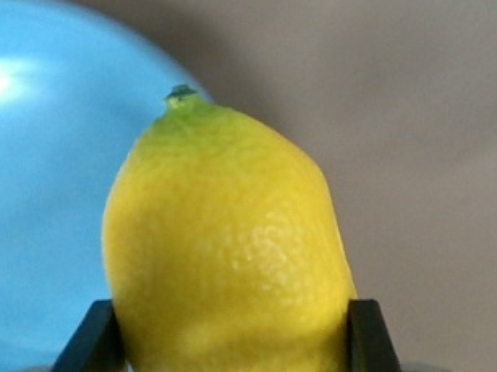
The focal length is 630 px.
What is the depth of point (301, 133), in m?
0.27
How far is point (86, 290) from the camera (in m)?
0.30
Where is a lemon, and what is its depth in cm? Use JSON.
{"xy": [220, 243], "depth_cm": 13.9}
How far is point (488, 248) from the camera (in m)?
0.29
